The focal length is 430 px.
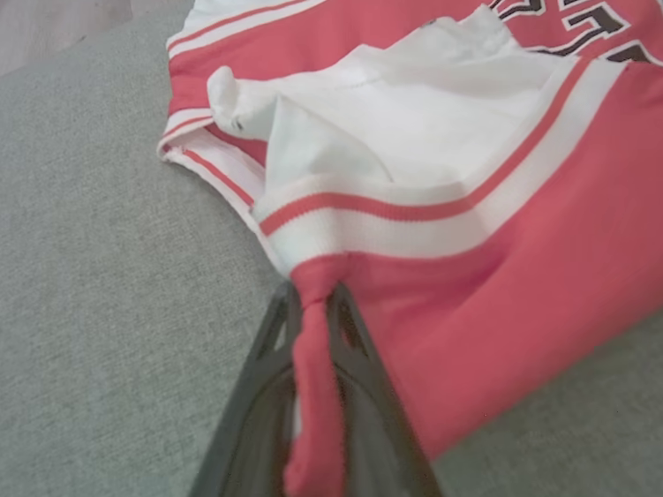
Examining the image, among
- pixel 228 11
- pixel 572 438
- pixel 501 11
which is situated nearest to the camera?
pixel 572 438

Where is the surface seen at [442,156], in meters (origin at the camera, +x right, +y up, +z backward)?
(0.037, 0.031, -0.148)

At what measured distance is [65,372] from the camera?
0.14 metres

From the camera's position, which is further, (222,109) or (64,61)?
(64,61)

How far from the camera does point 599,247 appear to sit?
11.9 centimetres

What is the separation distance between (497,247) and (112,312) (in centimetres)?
13.0

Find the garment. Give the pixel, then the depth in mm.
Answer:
[541,188], 135 mm

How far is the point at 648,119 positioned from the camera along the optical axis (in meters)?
0.14

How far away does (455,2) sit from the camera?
205mm

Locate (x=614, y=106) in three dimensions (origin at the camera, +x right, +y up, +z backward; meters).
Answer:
(0.095, 0.048, -0.147)

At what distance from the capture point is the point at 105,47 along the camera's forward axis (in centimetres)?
28.0

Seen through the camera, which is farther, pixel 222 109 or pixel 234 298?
pixel 222 109

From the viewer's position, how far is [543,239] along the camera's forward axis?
12.2cm

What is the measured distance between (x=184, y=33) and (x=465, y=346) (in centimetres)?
22.0

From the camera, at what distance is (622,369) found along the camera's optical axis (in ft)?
0.38

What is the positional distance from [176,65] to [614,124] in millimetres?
195

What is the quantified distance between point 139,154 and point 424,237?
141 mm

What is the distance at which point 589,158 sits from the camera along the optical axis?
13.6 centimetres
